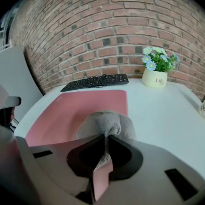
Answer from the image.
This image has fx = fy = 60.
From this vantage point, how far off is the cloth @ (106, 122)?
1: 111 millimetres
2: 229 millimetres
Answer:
1
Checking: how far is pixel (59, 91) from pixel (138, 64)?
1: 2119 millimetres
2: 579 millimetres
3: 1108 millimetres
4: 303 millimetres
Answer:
2
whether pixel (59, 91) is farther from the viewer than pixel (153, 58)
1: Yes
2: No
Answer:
1
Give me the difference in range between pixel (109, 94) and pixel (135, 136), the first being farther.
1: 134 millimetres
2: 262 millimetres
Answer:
1
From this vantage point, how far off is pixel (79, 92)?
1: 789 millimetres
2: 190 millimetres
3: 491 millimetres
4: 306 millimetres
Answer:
4
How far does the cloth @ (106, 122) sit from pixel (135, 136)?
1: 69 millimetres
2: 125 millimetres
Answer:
1
